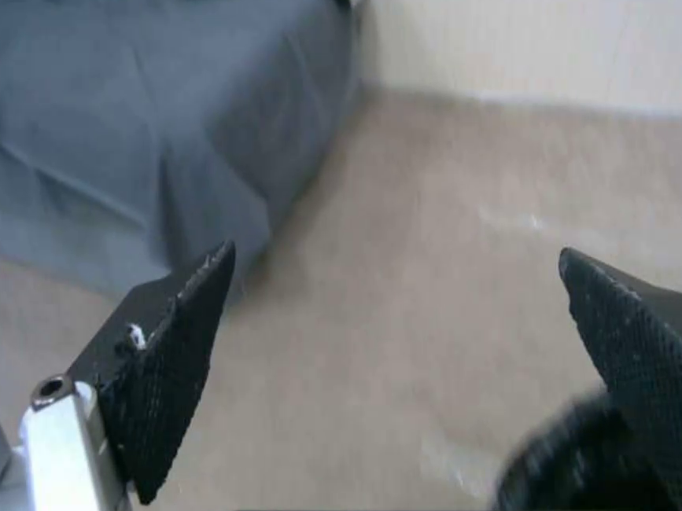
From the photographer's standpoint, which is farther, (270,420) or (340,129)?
(340,129)

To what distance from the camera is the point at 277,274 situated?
734 millimetres

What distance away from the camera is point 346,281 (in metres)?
0.706

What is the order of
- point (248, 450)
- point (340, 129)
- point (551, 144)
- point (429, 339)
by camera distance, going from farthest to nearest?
1. point (340, 129)
2. point (551, 144)
3. point (429, 339)
4. point (248, 450)

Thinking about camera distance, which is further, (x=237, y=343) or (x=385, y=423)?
(x=237, y=343)

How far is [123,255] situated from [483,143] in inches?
30.71

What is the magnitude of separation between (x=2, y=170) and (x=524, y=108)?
1081 millimetres

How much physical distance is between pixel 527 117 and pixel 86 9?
40.69 inches

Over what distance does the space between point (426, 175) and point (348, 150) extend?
0.686ft

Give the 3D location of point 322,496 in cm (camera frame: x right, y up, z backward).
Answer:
(-2.3, -22.7, -48.2)

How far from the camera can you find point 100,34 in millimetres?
712

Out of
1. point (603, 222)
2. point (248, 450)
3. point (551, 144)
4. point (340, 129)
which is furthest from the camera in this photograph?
point (340, 129)

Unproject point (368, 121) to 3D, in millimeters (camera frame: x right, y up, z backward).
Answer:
(75, 270, -1045)

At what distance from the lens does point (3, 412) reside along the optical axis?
609 millimetres

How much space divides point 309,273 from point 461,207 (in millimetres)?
331

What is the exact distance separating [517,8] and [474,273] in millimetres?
568

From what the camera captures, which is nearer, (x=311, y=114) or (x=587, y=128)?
(x=311, y=114)

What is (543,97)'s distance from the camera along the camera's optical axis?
3.282 feet

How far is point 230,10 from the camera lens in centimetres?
73.6

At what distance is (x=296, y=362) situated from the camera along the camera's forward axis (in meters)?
0.610

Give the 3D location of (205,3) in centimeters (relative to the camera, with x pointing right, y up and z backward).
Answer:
(-26.9, 37.7, -78.2)

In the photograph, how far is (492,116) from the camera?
3.264 feet

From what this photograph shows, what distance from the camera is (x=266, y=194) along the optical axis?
0.637 m
